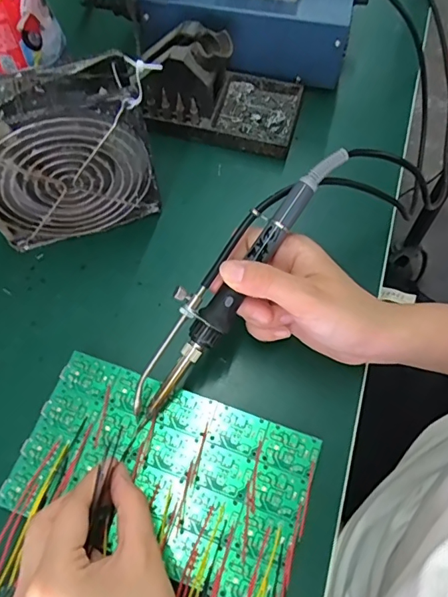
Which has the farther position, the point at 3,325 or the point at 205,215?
the point at 205,215

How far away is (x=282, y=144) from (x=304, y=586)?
32.7 cm

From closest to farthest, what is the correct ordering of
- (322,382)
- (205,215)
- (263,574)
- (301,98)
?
(263,574) → (322,382) → (205,215) → (301,98)

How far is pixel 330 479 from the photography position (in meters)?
0.32

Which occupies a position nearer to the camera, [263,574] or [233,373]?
[263,574]

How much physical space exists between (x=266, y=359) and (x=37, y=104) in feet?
0.71

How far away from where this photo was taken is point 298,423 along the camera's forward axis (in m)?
0.33

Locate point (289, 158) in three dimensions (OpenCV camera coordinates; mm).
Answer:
(57, -123, 417)

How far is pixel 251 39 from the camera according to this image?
409mm

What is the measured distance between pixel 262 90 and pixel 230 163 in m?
0.09

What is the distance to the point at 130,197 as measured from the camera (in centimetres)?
35.8

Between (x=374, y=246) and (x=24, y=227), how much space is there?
26.8 centimetres

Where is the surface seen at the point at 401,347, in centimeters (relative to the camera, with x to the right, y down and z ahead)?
(11.0, 3.0, 29.7)

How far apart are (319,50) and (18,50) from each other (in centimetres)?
24.1

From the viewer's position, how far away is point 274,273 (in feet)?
0.92

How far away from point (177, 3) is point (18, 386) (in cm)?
32.9

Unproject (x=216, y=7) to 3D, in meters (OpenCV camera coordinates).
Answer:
(-0.006, -0.239, 0.392)

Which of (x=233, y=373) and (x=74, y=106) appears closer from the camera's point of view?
(x=74, y=106)

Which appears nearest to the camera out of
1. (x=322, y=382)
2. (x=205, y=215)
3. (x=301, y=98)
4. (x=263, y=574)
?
(x=263, y=574)

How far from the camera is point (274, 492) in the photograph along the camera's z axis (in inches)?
11.35

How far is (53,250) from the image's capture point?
1.234 feet

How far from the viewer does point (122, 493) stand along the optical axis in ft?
0.88

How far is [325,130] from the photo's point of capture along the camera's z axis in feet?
1.45
